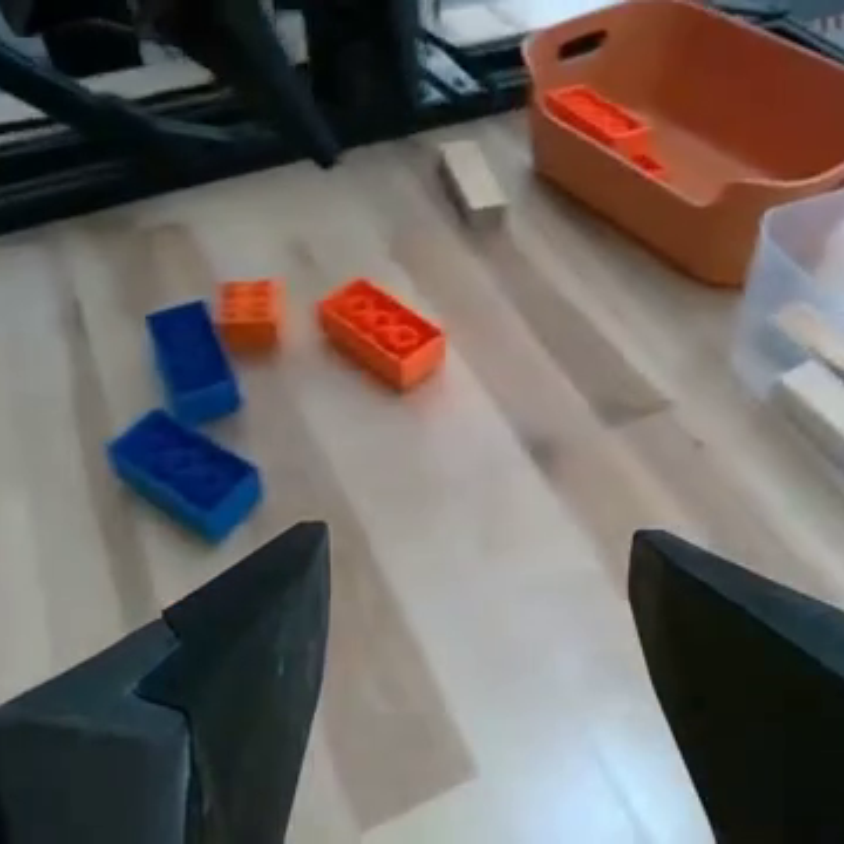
<question>Determine whether the orange-red block near (608, 125) must move left or right to become horizontally centred in the image.</question>
<answer>left</answer>
<question>Would the fingertips move past the blue block near (198, 481) with the gripper advancing 89 mm? (yes/no)</question>
<answer>no</answer>
<question>Which direction, right or left, would a robot push the blue block near (198, 481) to get it to the orange-red block near (608, 125)?</question>
<answer>right</answer>
<question>In the camera image, which side of the orange block near (373, 327) is the gripper on: left or right?</question>
<answer>right</answer>
<question>To get to the orange block near (373, 327), what vertical direction in the photo does the orange-red block near (608, 125) need to move in?</question>
<answer>down</answer>
<question>As the frame is displayed, does the orange block near (373, 327) sit down or up from the blue block near (198, 481)?</question>
<answer>up</answer>
<question>Would advancing the gripper 710 mm along its pointing direction carry the fingertips beyond the point level with the orange block near (373, 327)? (yes/no)</question>
<answer>yes</answer>
